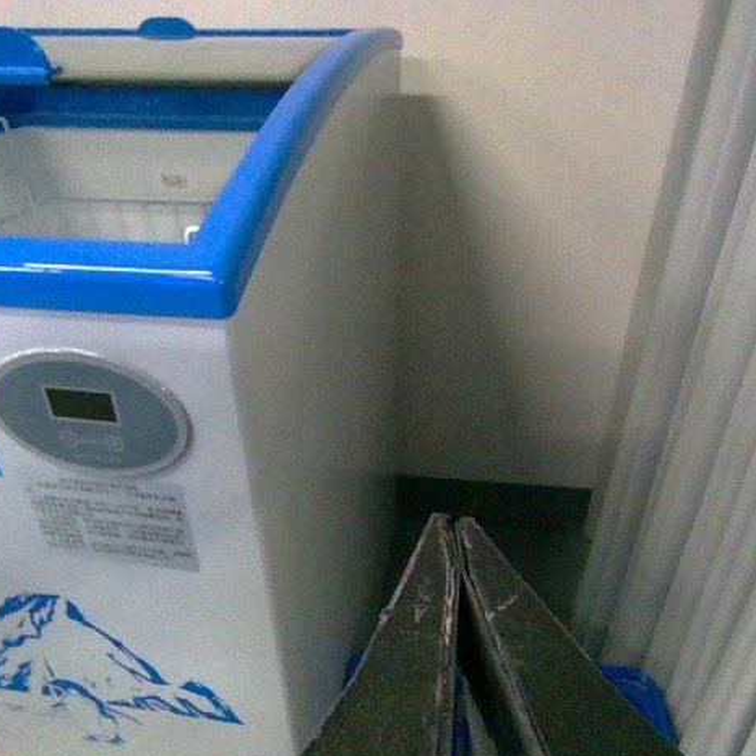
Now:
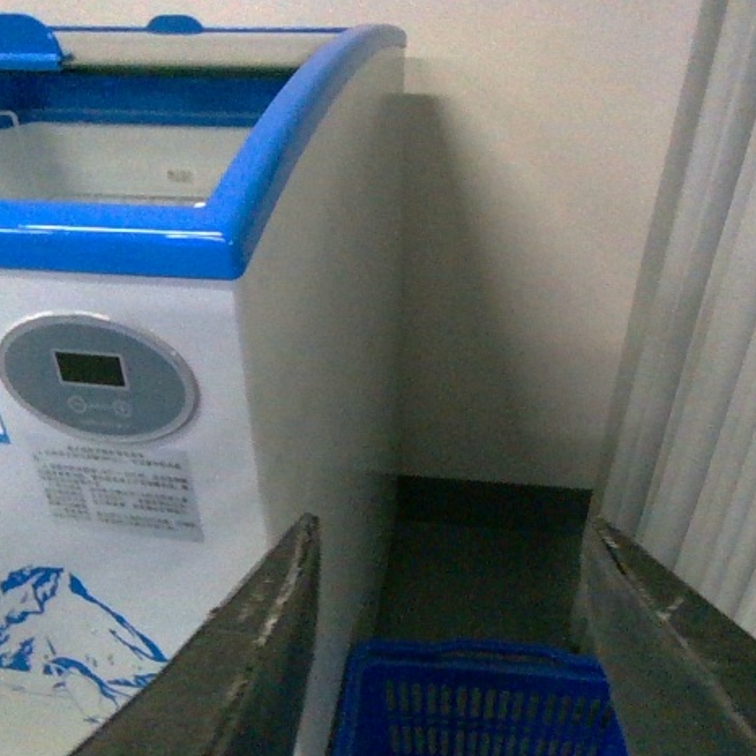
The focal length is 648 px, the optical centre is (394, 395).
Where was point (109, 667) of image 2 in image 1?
[108, 689]
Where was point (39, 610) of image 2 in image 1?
[36, 635]
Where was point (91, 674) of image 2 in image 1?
[90, 695]
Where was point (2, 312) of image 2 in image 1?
out of view
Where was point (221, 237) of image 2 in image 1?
[211, 276]
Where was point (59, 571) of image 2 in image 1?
[55, 598]
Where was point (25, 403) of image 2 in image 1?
[16, 437]
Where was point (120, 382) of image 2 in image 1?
[112, 417]
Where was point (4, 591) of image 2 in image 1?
[0, 616]
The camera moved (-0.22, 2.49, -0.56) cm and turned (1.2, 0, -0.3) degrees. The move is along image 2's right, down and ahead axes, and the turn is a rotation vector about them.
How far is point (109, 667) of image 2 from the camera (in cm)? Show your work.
Same point in image 1: (108, 689)
Lens distortion: small
With the camera's turn undone = (108, 689) rotated by (-1.2, 0, 0.3) degrees = (104, 704)
Disparity in y = 704 − 667 = 37 px
Pixels from centre = 704 − 395 = 309 px
Depth = (focal length × move down − pixels from centre × move ahead) / disparity = (648 × 2.49 − 309 × (-0.56)) / 37 = (1613.52 − (-173.04)) / 37 = 1786.56 / 37 = 48.3 cm
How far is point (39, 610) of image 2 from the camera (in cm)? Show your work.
Same point in image 1: (36, 635)
Lens distortion: small
With the camera's turn undone = (36, 635) rotated by (-1.2, 0, 0.3) degrees = (32, 649)
Disparity in y = 649 − 610 = 39 px
Pixels from centre = 649 − 395 = 254 px
Depth = (focal length × move down − pixels from centre × move ahead) / disparity = (648 × 2.49 − 254 × (-0.56)) / 39 = (1613.52 − (-142.24)) / 39 = 1755.76 / 39 = 45.0 cm
